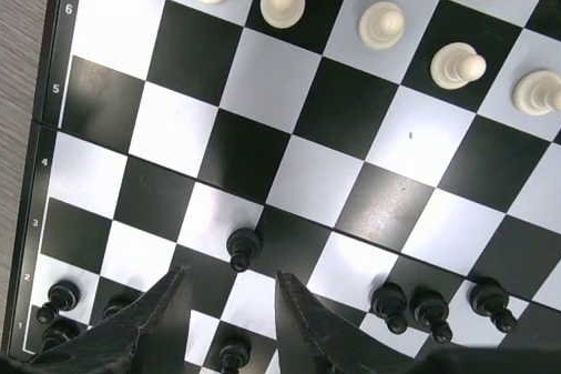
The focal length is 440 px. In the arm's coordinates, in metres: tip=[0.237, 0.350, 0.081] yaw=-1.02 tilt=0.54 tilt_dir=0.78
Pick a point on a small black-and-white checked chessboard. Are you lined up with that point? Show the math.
Small black-and-white checked chessboard: at (196, 121)
Where the gripper would land: (245, 238)
Offset right in the image ≈ -0.020 m
Offset up in the image ≈ 0.049 m
Image right, in the arm's axes = (cos(yaw), sin(yaw)) = (cos(-1.02), sin(-1.02)) = (0.523, -0.852)
Image up, in the arm's axes = (-sin(yaw), cos(yaw)) = (0.852, 0.523)
Move = offset right × image right + offset up × image up = -0.020 × (0.523, -0.852) + 0.049 × (0.852, 0.523) = (0.031, 0.043) m
Target = tip + move = (0.237, 0.350) + (0.031, 0.043) = (0.268, 0.393) m
Distance to move = √(0.031² + 0.043²) = 0.053 m
Lined up (within 0.02 m)? 0.053 ≥ 0.02, so no
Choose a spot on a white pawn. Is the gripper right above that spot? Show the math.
White pawn: at (541, 93)
Where the gripper would land: (245, 238)
Offset right in the image ≈ 0.104 m
Offset up in the image ≈ 0.062 m
Image right, in the arm's axes = (cos(yaw), sin(yaw)) = (cos(-1.02), sin(-1.02)) = (0.523, -0.852)
Image up, in the arm's axes = (-sin(yaw), cos(yaw)) = (0.852, 0.523)
Move = offset right × image right + offset up × image up = 0.104 × (0.523, -0.852) + 0.062 × (0.852, 0.523) = (0.107, -0.056) m
Target = tip + move = (0.237, 0.350) + (0.107, -0.056) = (0.344, 0.294) m
Distance to move = √(0.107² + (-0.056)²) = 0.121 m
Lined up (within 0.02 m)? 0.121 ≥ 0.02, so no
